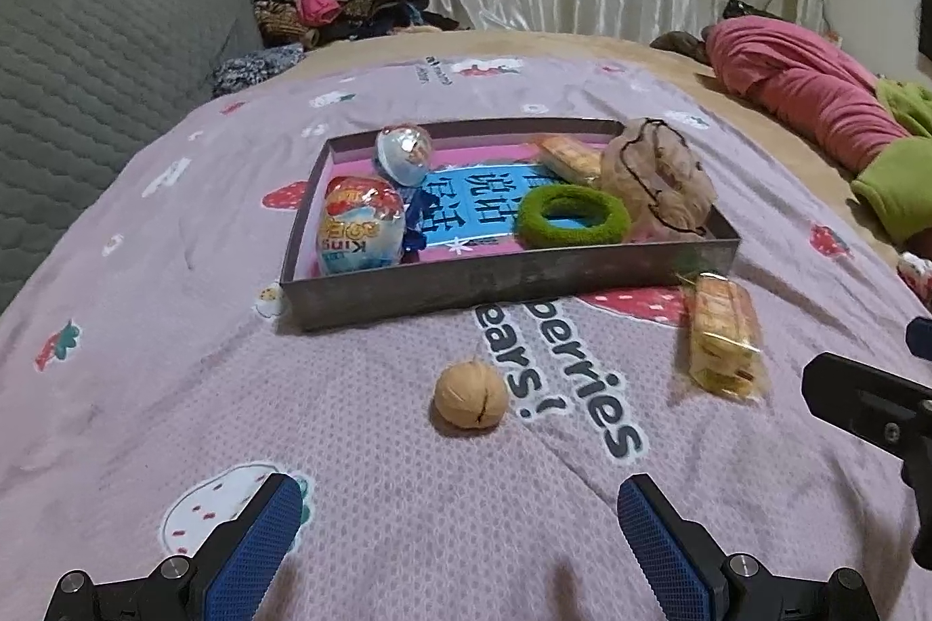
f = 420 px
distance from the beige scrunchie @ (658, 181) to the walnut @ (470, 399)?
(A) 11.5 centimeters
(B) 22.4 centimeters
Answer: (B)
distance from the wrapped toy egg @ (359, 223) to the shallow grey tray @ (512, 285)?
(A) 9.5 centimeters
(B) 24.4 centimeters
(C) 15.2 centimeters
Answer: (A)
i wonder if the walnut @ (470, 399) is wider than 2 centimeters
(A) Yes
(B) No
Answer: (A)
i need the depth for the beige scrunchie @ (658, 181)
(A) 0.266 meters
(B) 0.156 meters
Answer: (A)
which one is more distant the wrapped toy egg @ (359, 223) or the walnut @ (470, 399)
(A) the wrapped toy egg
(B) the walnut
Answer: (A)
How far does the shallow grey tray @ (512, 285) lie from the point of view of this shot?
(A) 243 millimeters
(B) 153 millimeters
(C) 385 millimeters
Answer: (A)
